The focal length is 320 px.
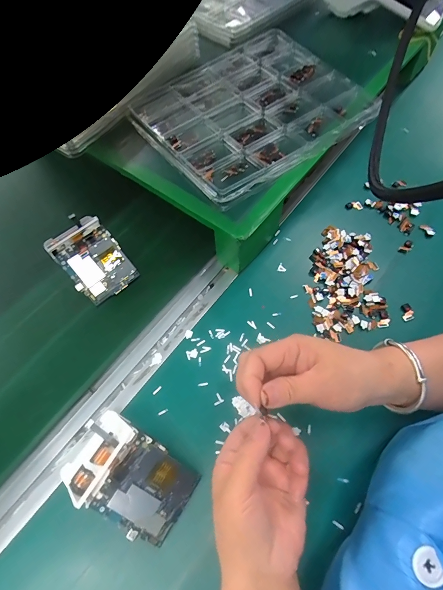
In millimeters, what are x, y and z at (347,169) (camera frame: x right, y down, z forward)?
(189, -188, 485)

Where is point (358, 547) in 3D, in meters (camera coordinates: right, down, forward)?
(0.099, 0.183, 0.235)

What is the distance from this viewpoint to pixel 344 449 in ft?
1.130

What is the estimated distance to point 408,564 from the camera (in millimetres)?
195

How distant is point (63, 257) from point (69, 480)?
249mm

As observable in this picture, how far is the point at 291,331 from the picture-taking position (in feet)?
1.322

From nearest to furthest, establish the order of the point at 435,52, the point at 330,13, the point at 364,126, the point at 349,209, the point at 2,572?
the point at 2,572 → the point at 364,126 → the point at 349,209 → the point at 330,13 → the point at 435,52

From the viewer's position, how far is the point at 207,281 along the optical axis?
44.5 centimetres

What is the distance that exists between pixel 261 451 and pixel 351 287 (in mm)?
254

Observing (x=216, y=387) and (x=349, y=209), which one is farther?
(x=349, y=209)

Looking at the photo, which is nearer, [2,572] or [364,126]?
[2,572]

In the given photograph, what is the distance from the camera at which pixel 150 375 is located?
0.379 metres

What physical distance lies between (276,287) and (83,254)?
0.253 metres

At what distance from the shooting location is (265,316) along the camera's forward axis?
41.3cm

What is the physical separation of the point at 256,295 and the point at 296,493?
23.7 centimetres

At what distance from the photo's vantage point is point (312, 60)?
494 mm

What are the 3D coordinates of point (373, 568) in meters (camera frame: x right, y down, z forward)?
(0.098, 0.176, 0.209)

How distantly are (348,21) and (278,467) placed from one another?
2.431ft

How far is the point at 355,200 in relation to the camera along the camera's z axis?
19.42 inches

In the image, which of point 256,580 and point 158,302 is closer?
point 256,580

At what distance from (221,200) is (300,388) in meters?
0.226

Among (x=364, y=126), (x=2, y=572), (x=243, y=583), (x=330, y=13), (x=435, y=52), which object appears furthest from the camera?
(x=435, y=52)

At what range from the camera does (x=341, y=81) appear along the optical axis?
1.587 ft
